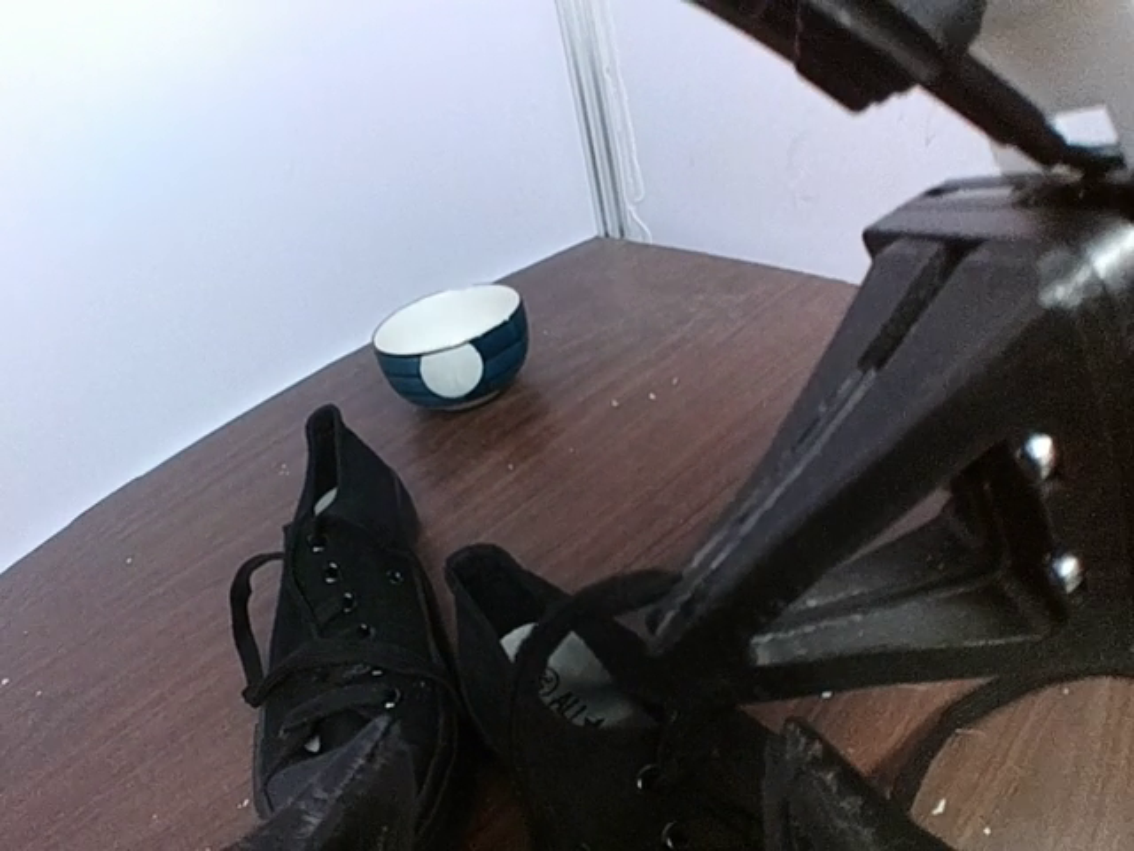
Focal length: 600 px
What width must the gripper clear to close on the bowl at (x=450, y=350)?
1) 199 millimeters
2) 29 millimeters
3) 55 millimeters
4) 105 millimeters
4)
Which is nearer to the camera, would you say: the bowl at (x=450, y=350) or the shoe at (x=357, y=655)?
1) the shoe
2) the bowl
1)
